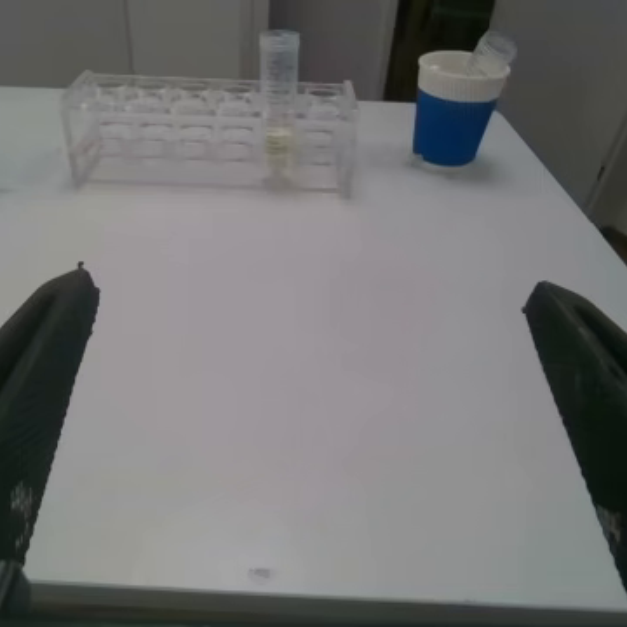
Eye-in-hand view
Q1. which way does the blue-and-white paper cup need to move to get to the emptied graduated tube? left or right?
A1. left

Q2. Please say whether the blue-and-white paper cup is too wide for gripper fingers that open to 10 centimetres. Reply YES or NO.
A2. NO

